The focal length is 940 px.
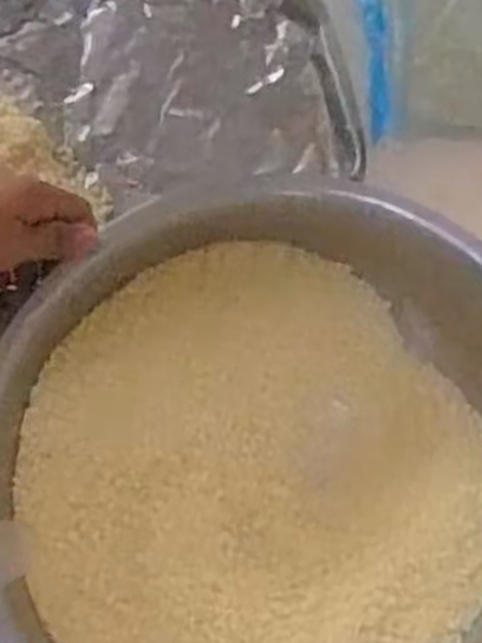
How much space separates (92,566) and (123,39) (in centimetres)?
43.4

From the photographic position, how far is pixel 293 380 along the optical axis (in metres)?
0.70

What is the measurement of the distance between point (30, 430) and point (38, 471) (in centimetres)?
2.7

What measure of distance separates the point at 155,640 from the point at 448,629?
19.8 cm

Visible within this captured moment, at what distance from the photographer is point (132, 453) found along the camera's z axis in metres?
0.64

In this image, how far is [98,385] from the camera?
2.093 feet

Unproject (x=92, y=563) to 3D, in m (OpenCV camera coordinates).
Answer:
(-0.097, 0.158, 0.608)

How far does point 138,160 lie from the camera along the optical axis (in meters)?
0.76

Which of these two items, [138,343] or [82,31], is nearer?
[138,343]

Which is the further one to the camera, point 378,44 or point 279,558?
point 378,44

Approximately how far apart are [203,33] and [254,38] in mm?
43

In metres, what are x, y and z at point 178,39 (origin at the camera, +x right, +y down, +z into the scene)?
(-0.053, -0.238, 0.786)

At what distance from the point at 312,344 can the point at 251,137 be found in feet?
0.61

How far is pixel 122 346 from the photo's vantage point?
25.49 inches

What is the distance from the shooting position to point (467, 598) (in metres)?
0.65

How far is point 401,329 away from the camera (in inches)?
27.65

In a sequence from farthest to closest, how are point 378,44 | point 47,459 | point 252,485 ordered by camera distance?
point 378,44, point 252,485, point 47,459

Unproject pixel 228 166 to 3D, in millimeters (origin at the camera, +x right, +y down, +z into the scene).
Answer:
(-11, -126, 759)

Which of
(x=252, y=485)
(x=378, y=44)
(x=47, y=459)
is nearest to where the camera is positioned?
(x=47, y=459)

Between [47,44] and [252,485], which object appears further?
[47,44]

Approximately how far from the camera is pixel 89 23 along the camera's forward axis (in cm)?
78.1

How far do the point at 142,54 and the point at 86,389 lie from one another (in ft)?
1.01

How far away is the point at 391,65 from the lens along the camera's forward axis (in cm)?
77.2
